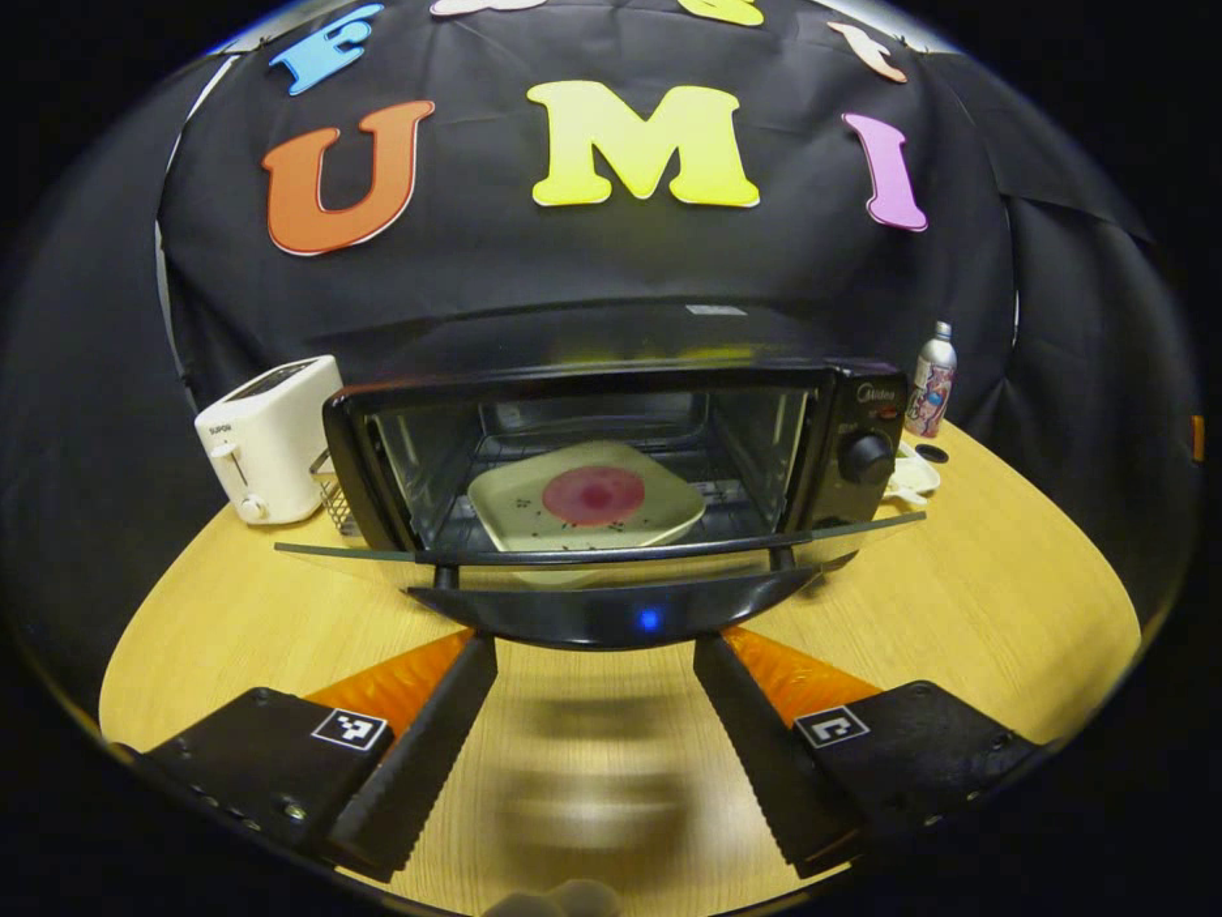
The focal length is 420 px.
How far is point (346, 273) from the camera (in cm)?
45.8
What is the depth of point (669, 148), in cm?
41.5
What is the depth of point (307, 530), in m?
0.35
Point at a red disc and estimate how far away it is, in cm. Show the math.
Location: (594, 494)
Opposite edges: (542, 496), (644, 496)
Apparent size = 644 - 542 = 102 px
True size ≈ 7.6 cm
Depth = focal length × true size / apparent size = 420 × 7.6 / 102 = 31.3 cm
